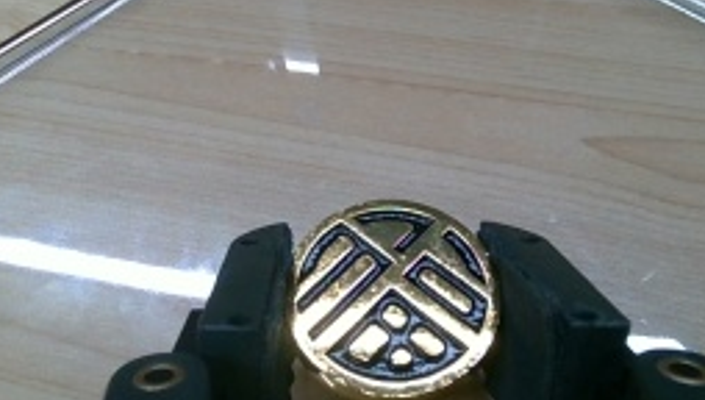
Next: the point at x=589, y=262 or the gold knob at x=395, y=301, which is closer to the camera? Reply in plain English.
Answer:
For the point at x=589, y=262 versus the gold knob at x=395, y=301, closer to the camera is the gold knob at x=395, y=301.
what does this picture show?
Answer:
a round gold piece with a dark raised pattern sits between two black gripper jaws above a shiny wood-grain surface.
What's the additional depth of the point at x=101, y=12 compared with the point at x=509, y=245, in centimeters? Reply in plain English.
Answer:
Subtracting the depth of the point at x=509, y=245 from that of the point at x=101, y=12 gives 7.9 cm.
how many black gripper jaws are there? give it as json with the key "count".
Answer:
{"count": 2}
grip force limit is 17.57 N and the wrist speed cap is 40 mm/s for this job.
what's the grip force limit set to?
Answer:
17.57 N
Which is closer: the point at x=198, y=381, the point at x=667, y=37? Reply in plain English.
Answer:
Comparing how far the point at x=198, y=381 and the point at x=667, y=37 are from the camera, the nearer is the point at x=198, y=381.
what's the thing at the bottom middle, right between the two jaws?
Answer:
it's a round, shiny gold disc-like object with a dark geometric design on its face.
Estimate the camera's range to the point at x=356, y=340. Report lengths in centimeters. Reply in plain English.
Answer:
The camera sees the point at x=356, y=340 at a depth of 8.3 cm.
